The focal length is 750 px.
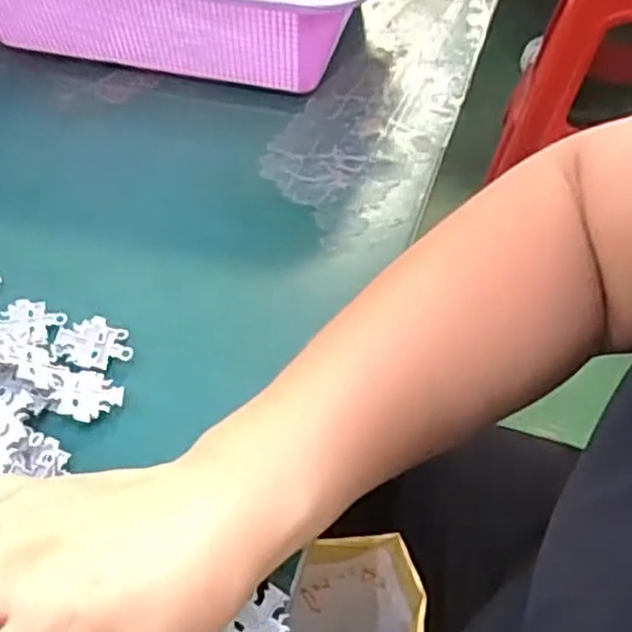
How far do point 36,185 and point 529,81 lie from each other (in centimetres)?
136.2

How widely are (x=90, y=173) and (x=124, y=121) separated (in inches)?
2.23

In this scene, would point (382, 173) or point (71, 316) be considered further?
point (382, 173)

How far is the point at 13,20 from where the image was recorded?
509 millimetres

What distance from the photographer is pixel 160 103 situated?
51.3cm

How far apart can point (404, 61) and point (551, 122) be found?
3.941 feet

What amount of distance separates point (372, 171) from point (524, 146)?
1.29 m

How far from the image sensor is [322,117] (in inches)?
20.17

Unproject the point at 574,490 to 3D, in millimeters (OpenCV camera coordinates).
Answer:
(81, 56, 248)

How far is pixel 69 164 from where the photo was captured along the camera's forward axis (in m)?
0.46

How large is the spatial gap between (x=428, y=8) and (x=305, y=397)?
44.8 cm

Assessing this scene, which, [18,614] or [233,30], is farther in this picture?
[233,30]

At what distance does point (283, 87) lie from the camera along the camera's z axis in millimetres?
521

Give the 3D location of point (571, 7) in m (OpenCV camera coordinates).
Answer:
(0.442, -0.540, 1.437)

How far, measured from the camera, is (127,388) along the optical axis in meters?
0.35

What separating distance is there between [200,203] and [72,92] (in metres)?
0.15

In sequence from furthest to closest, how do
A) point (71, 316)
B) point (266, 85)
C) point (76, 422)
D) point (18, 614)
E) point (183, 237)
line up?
point (266, 85) → point (183, 237) → point (71, 316) → point (76, 422) → point (18, 614)

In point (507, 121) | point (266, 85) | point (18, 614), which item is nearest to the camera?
point (18, 614)

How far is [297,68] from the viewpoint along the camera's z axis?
1.648 feet

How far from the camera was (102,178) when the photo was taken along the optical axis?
45.2 cm

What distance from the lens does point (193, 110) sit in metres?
0.52

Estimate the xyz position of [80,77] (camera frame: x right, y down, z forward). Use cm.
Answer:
(-16.7, -16.8, 53.0)
